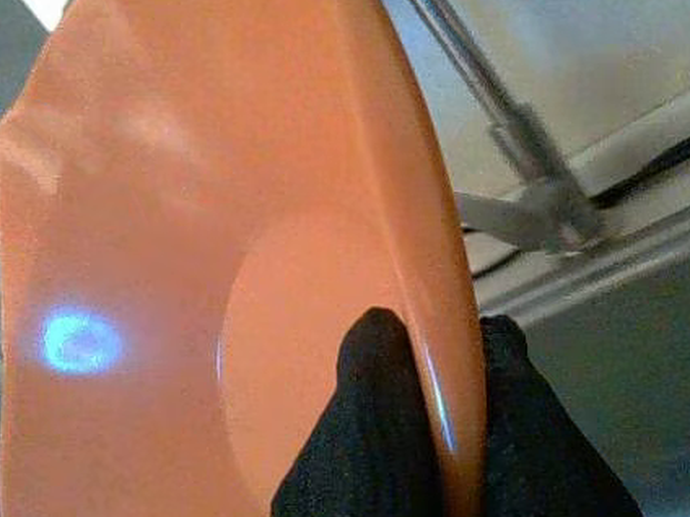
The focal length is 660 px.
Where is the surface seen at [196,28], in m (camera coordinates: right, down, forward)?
(-0.033, -0.051, 0.148)

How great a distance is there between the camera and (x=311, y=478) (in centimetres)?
6.5

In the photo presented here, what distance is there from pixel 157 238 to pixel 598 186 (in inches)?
11.53

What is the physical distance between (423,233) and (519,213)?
28.2 centimetres

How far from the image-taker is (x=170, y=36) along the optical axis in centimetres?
15.5

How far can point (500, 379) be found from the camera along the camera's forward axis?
73 millimetres

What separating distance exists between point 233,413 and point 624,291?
223mm

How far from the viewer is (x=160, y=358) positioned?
197 mm

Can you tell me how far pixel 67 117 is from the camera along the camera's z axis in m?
0.19

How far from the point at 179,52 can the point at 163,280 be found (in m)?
0.07

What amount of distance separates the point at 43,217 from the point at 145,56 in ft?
0.23

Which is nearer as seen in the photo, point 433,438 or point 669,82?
point 433,438

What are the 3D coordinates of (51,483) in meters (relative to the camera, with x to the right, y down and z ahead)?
(-0.090, 0.069, 0.200)

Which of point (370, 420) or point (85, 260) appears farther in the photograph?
point (85, 260)

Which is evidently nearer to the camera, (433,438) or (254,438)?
(433,438)

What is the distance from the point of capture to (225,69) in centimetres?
14.8

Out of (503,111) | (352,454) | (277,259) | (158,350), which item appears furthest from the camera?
(503,111)

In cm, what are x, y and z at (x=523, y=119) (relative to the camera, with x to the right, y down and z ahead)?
(9.6, -7.5, 34.9)

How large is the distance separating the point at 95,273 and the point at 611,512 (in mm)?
176

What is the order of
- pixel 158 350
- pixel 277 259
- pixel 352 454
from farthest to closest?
pixel 158 350 → pixel 277 259 → pixel 352 454

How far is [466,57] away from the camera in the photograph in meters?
0.34

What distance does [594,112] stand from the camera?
388 mm

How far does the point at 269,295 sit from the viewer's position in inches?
6.68
